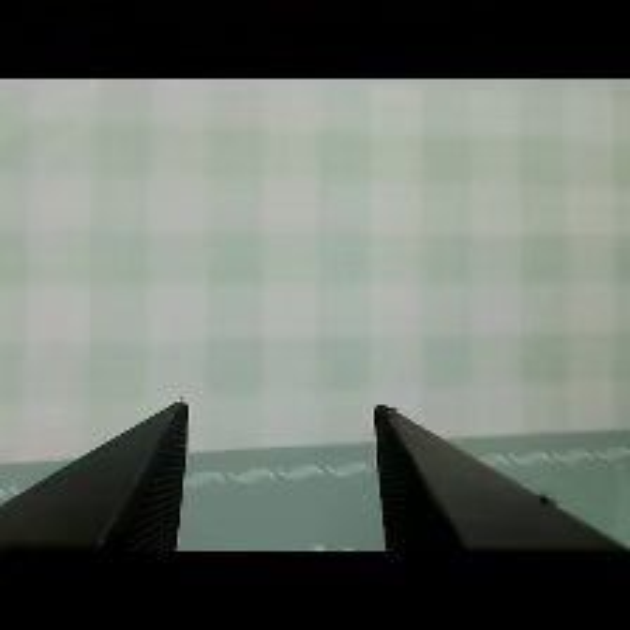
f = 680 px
What's the distance from my viewpoint to the spot at 246,409? In inches, please. Use a full sentence. Answer: In camera coordinates, the spot at 246,409 has a depth of 18.0 inches.
What's the distance from my viewpoint to the spot at 85,150? In inches, please. Use a full sentence. Answer: In camera coordinates, the spot at 85,150 has a depth of 17.8 inches.
What's the distance from my viewpoint to the spot at 628,184? In inches, please. Use a full sentence. Answer: In camera coordinates, the spot at 628,184 has a depth of 20.3 inches.
What's the distance from my viewpoint to the spot at 212,437? In inches, please. Use a full sentence. Answer: In camera coordinates, the spot at 212,437 has a depth of 17.8 inches.
What's the distance from my viewpoint to the spot at 462,113? In inches, please. Use a full sentence. Answer: In camera coordinates, the spot at 462,113 has a depth of 19.6 inches.
What's the distance from my viewpoint to the spot at 541,448? In inches, please. Use a full sentence. Answer: In camera coordinates, the spot at 541,448 has a depth of 19.4 inches.
The spot at 85,150 from the spot at 541,448, distance? In inches, please. Use a full sentence. Answer: In the real scene, the spot at 85,150 and the spot at 541,448 are separated by 15.1 inches, point to point.
